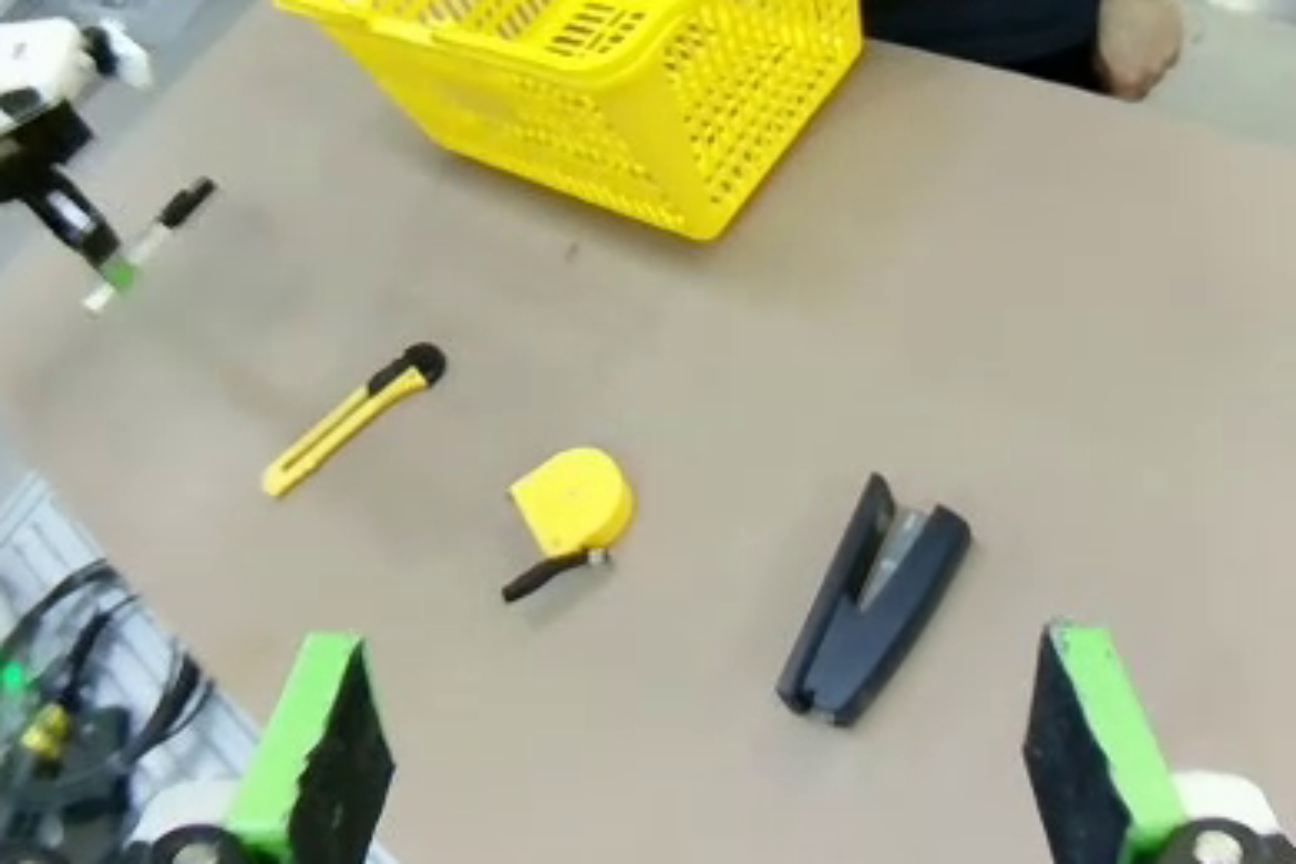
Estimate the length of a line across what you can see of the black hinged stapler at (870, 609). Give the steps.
True size ≈ 5.0 cm
Edge pixels: (823, 586), (918, 634)
Size in pixels = √((918 - 823)² + (634 - 586)²) = 106 px
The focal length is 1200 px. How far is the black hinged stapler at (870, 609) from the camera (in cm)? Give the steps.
Depth = focal length × true size / size in pixels = 1200 × 5.0 / 106 = 56.6 cm
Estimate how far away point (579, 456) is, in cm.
65.6
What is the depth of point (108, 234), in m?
0.766
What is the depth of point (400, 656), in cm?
64.0
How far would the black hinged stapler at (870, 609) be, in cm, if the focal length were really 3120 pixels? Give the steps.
Depth = focal length × true size / size in pixels = 3120 × 5.0 / 106 = 147.2 cm
